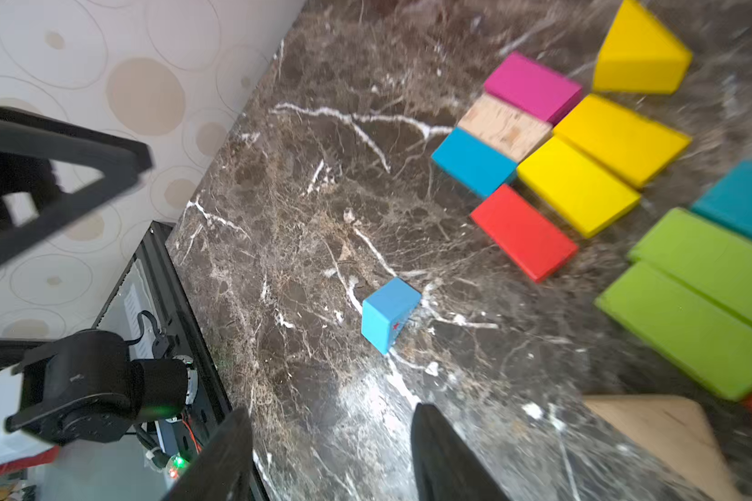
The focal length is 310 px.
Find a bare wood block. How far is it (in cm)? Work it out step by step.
Position in the image: (494, 121)
Endpoints: (472, 106), (538, 146)
Apparent span = sqrt((538 - 472)**2 + (146 - 106)**2) = 77 px
Real span ~ 5.9 cm
Distance from the camera = focal length * real span / apparent span = 310 * 5.9 / 77 = 23.8 cm
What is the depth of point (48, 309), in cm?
54.4
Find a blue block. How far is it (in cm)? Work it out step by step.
Position in the image: (388, 307)
Endpoints: (367, 339), (404, 281)
Apparent span = sqrt((404 - 367)**2 + (339 - 281)**2) = 69 px
Real span ~ 5.3 cm
Distance from the camera = focal length * real span / apparent span = 310 * 5.3 / 69 = 23.8 cm
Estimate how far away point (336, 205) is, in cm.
32.0
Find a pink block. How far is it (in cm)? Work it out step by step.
Position in the image: (527, 85)
Endpoints: (496, 69), (572, 107)
Apparent span = sqrt((572 - 496)**2 + (107 - 69)**2) = 85 px
Real span ~ 6.2 cm
Distance from the camera = focal length * real span / apparent span = 310 * 6.2 / 85 = 22.6 cm
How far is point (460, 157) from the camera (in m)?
0.241
